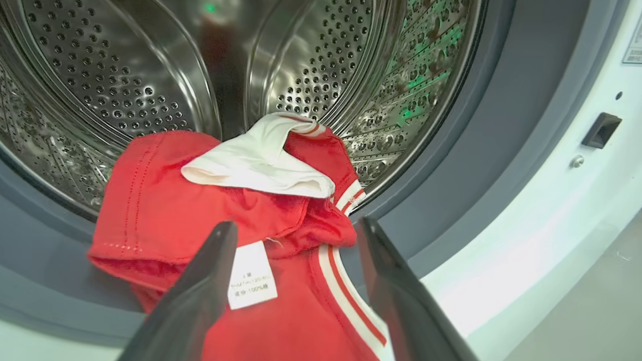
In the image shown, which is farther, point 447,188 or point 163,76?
point 163,76

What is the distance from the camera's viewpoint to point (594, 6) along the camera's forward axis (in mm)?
134

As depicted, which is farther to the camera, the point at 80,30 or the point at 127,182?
the point at 80,30

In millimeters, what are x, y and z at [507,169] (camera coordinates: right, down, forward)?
(104, -6, 177)

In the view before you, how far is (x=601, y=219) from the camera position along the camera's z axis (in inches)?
8.45

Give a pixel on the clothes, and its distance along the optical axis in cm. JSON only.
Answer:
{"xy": [167, 219], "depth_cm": 16.0}

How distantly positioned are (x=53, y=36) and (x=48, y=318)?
34.3cm

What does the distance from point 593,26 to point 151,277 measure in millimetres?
237

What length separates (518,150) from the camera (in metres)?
0.174

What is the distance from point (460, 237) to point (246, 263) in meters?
0.130

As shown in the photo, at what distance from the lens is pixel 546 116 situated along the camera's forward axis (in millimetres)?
163

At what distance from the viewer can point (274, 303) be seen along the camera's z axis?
158mm

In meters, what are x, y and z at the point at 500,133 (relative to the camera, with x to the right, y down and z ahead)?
(0.108, -0.029, 0.189)

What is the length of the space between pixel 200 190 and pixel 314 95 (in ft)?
1.102

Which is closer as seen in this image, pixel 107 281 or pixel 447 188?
pixel 107 281

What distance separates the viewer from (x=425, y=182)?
22.9 cm

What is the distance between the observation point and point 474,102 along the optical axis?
8.54 inches

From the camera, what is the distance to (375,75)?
464 millimetres
